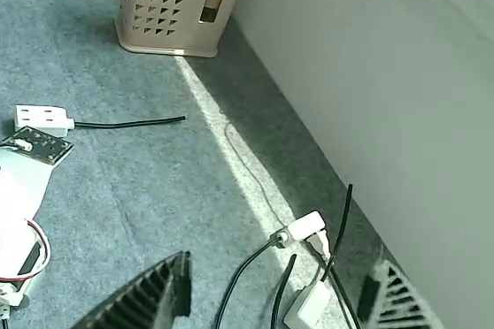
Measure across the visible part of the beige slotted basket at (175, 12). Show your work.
Physical size ≈ 14.4 cm
Edge pixels: (118, 15), (230, 15)
Size in the image = 230 − 118 = 112 px
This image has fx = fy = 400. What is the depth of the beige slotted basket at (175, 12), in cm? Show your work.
Depth = focal length × physical size / size in the image = 400 × 14.4 / 112 = 51.4 cm
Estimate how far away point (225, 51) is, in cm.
59.7
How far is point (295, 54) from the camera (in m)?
0.555
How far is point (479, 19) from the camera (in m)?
0.354
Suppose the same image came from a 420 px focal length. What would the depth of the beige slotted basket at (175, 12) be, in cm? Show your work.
Depth = focal length × physical size / size in the image = 420 × 14.4 / 112 = 54.0 cm
